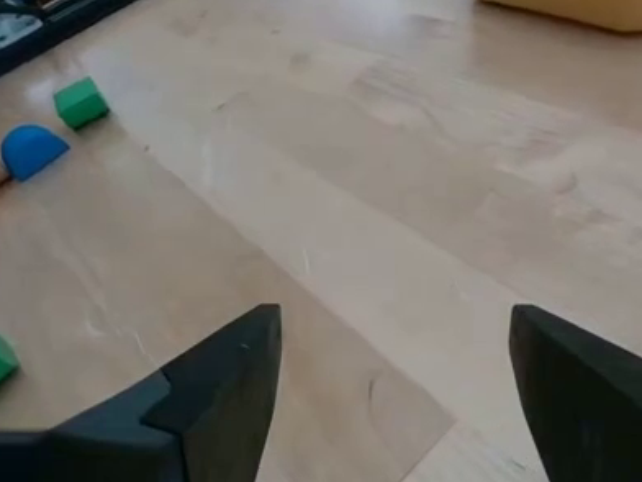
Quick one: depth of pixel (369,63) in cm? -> 32.0 cm from the camera.
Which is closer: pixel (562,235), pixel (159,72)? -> pixel (562,235)
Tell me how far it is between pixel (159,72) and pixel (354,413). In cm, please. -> Roughly 33.3 cm.
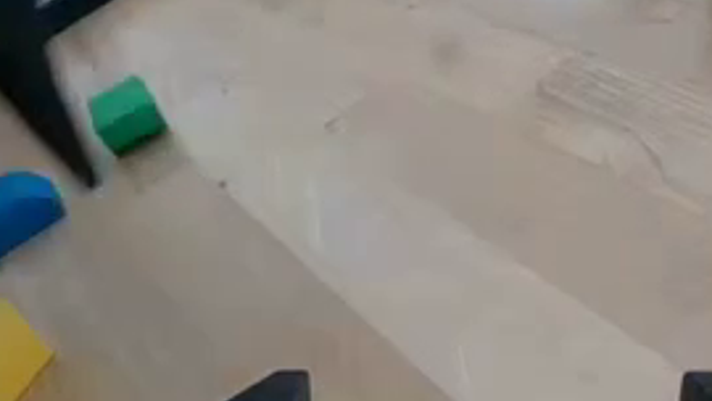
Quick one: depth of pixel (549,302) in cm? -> 24.9 cm from the camera.
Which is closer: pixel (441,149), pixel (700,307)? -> pixel (700,307)
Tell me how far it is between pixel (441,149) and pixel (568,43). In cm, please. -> Roughly 7.4 cm.
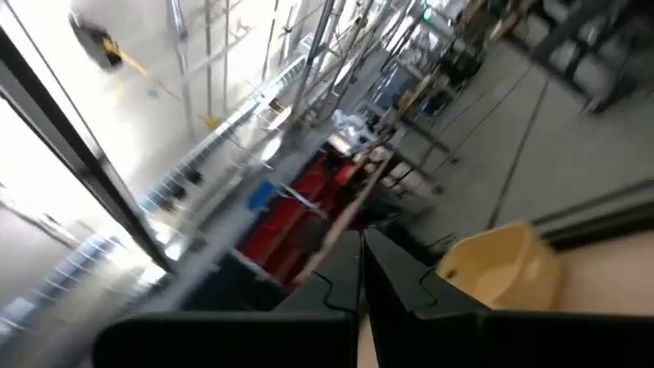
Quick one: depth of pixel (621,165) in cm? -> 161.6 cm from the camera.
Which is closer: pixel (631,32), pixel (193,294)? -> pixel (631,32)
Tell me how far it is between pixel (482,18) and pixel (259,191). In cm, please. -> Roughly 325.8 cm.
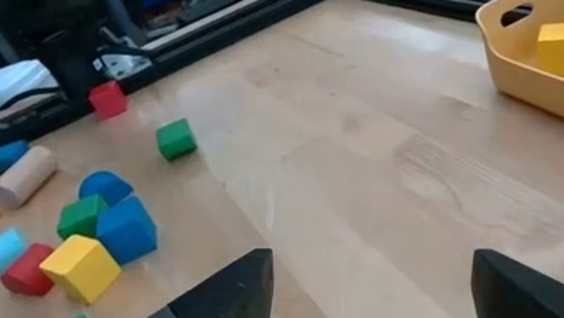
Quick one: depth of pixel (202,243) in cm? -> 32.0 cm from the camera.
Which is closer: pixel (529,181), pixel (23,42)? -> pixel (529,181)
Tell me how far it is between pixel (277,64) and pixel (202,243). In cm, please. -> Roughly 28.0 cm.
